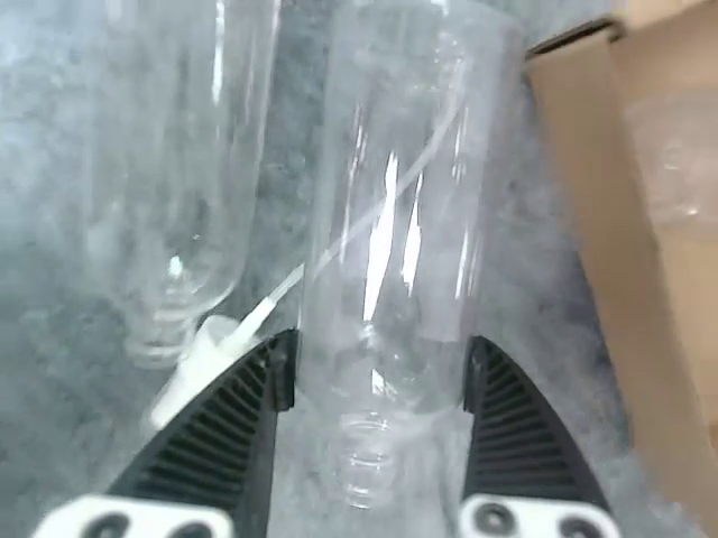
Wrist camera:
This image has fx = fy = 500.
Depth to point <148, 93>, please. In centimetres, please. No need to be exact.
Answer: 15 centimetres
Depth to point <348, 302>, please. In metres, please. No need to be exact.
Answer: 0.14 metres
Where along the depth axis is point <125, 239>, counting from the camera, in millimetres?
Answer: 155 millimetres
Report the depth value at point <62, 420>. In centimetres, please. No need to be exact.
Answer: 17 centimetres
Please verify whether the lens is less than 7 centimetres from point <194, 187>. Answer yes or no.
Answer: no
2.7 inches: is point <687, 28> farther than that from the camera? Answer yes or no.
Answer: yes
